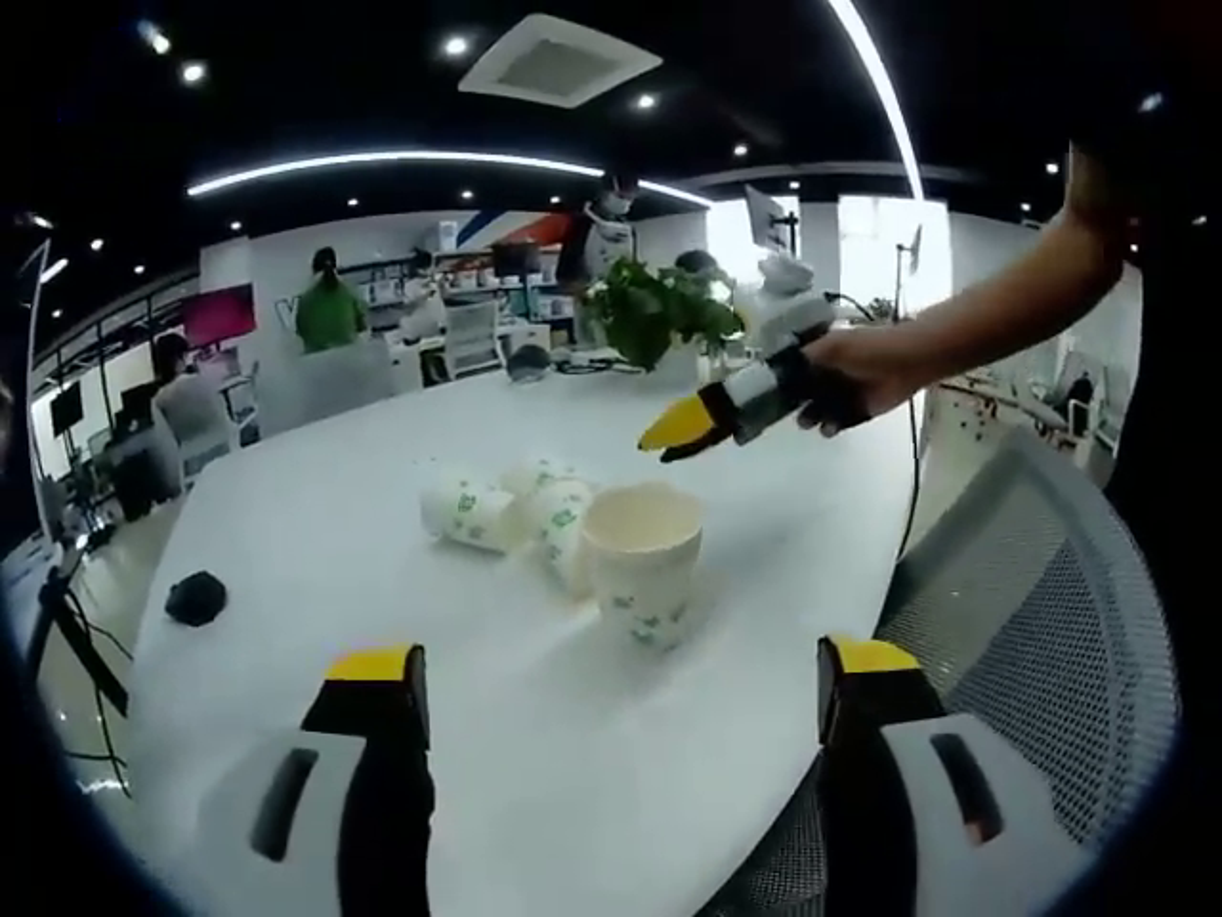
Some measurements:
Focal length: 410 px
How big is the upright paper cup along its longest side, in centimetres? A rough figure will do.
9 centimetres
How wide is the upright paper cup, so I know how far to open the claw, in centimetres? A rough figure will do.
6 centimetres
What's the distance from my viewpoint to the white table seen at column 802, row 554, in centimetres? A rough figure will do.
34 centimetres
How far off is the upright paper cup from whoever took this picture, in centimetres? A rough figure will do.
21 centimetres
